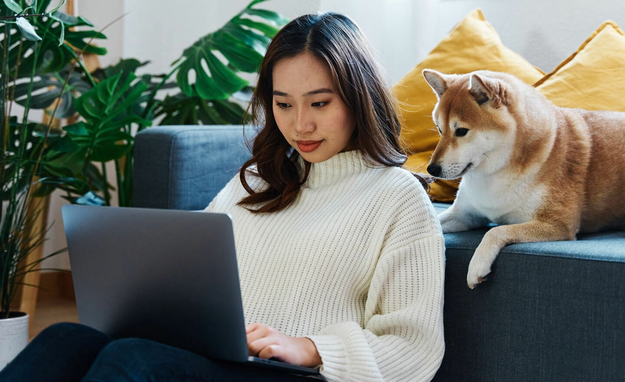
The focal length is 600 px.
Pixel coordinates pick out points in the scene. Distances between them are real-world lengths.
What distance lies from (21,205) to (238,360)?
4.68 feet

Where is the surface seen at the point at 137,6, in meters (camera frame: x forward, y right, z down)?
(2.83, -0.82, -0.87)

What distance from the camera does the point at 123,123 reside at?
79.7 inches

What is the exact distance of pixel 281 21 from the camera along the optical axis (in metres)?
2.16

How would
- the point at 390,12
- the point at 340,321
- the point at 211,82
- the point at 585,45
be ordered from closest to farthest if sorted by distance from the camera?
the point at 340,321 → the point at 585,45 → the point at 211,82 → the point at 390,12

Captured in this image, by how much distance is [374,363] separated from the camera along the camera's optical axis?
0.91m

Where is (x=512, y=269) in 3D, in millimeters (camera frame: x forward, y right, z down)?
(1014, 336, 132)

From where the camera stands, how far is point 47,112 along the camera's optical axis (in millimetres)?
2309

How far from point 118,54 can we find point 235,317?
2.39m

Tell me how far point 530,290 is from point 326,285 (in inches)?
13.3

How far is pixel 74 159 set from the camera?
2133 millimetres

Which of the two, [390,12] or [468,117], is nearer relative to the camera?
[468,117]

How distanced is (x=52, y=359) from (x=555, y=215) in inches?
34.2

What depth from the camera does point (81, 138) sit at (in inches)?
80.4

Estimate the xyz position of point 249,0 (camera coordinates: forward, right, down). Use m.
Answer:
(2.78, -0.29, -0.88)

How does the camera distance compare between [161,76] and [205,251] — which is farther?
[161,76]

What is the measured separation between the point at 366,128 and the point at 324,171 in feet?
0.42

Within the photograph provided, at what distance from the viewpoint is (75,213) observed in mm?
822

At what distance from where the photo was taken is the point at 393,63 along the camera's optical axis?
2.52m

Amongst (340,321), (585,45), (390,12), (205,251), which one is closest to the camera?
(205,251)

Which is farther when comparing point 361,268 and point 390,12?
point 390,12

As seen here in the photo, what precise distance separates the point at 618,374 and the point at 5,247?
1.63 metres

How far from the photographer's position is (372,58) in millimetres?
1214
